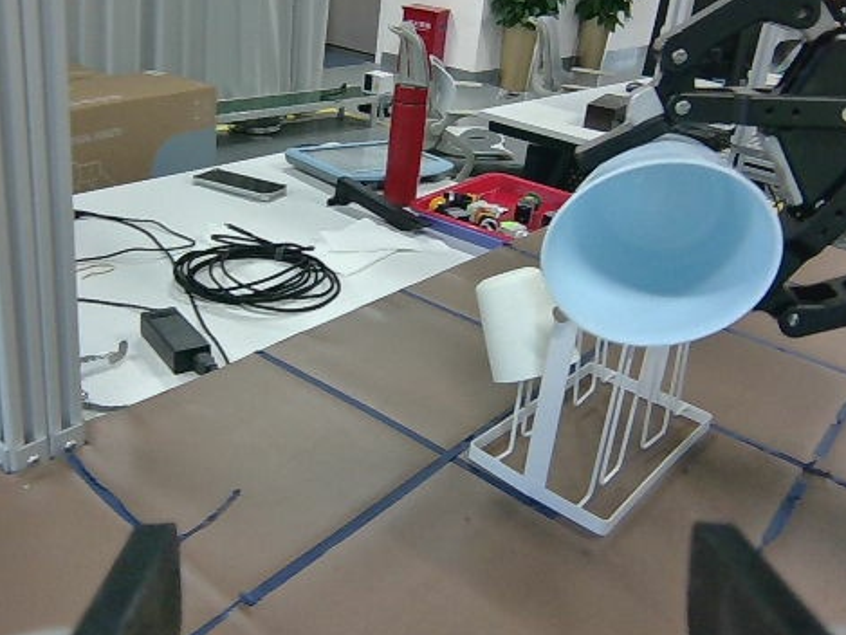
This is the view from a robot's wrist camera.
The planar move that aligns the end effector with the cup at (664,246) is 11 cm to the right and 3 cm up.
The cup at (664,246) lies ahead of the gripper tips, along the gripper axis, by 22 cm.
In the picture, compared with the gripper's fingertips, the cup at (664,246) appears higher.
